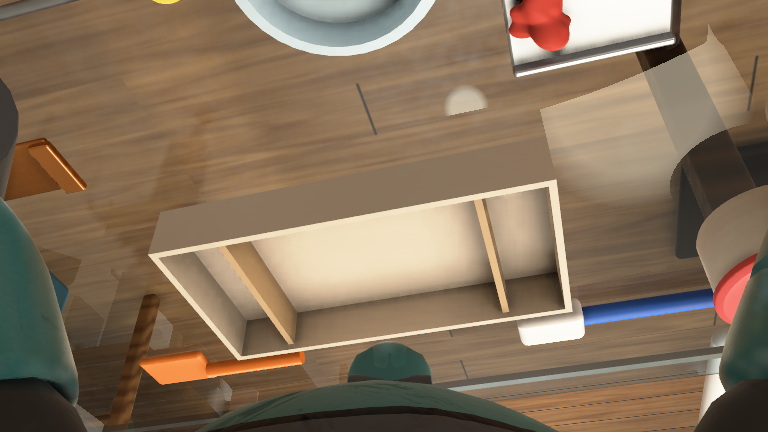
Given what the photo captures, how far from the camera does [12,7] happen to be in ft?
1.19

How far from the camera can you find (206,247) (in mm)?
468

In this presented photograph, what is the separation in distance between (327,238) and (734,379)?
45.7cm

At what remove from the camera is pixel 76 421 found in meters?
0.06

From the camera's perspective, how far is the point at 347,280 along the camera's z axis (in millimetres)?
557

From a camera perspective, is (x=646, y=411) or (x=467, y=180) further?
(x=646, y=411)

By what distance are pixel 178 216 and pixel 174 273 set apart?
0.137ft

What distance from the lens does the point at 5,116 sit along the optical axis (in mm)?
74

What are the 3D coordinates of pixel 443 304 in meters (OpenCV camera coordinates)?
(0.049, 0.072, 0.556)

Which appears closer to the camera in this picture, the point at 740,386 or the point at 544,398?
the point at 740,386

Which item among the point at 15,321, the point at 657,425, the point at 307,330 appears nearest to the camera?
the point at 15,321

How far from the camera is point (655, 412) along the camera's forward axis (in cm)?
243.0

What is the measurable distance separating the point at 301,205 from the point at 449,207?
0.350ft

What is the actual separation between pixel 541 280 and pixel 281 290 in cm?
21.2

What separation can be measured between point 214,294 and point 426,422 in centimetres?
53.7

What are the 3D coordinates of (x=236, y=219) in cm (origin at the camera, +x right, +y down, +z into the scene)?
(-10.2, 0.2, 47.3)

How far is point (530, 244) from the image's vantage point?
52.2 cm

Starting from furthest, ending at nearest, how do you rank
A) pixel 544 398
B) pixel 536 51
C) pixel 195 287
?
pixel 544 398
pixel 195 287
pixel 536 51

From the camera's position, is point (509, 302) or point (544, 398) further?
point (544, 398)

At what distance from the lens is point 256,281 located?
20.34 inches

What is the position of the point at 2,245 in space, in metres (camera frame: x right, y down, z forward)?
(-0.037, 0.003, 0.066)

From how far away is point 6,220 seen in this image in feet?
0.23

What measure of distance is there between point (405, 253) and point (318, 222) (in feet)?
0.34
